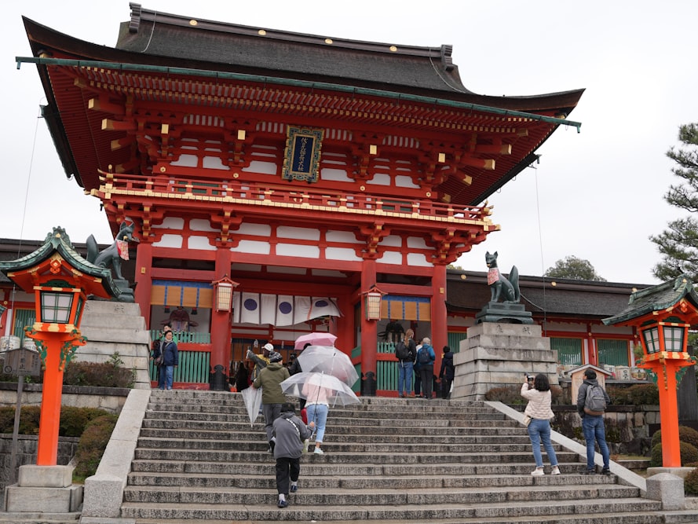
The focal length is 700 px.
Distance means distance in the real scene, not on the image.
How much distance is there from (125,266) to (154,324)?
9.14 feet

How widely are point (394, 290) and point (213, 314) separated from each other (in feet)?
16.4

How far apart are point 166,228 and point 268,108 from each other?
13.8ft

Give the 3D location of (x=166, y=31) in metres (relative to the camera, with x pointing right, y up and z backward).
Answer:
(-5.87, 7.42, -22.61)

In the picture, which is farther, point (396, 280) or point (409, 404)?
point (396, 280)

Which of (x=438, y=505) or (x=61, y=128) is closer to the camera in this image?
(x=438, y=505)

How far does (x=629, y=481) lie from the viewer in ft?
36.1

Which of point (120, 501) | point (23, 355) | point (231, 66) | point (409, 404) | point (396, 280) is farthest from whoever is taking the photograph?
point (396, 280)

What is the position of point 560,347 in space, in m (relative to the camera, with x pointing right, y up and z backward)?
(7.39, -3.00, -24.42)

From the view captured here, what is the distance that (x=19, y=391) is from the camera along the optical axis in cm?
1015

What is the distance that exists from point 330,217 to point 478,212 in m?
4.39

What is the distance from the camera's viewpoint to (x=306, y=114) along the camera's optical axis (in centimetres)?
1917

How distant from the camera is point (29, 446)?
38.0 feet

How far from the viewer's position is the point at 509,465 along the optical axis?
11.4 meters

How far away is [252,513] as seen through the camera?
28.8 feet

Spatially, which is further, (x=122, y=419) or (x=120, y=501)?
(x=122, y=419)

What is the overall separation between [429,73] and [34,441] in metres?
17.5

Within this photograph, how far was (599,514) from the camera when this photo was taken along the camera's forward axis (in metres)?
9.88

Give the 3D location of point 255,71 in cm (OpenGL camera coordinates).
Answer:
(-239, 486, -1791)

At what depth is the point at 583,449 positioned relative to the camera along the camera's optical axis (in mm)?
12364

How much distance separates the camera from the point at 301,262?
19.3m

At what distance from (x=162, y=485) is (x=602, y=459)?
7.54 metres

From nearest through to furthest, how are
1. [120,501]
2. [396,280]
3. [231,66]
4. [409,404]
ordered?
[120,501] < [409,404] < [231,66] < [396,280]
